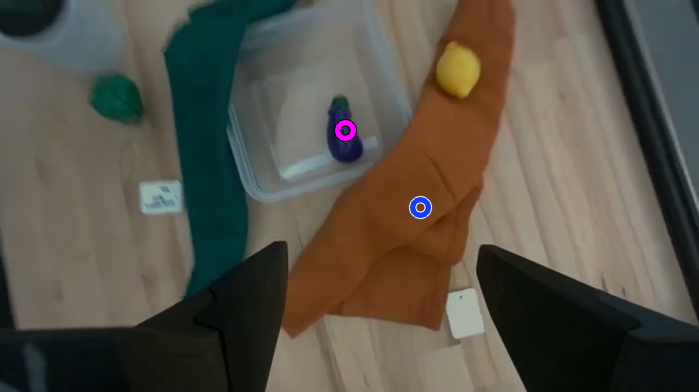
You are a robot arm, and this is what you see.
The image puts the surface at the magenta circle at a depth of 36.7 cm.
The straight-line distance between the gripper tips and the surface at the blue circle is 23.9 cm.
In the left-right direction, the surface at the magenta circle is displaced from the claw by 1.2 cm to the left.
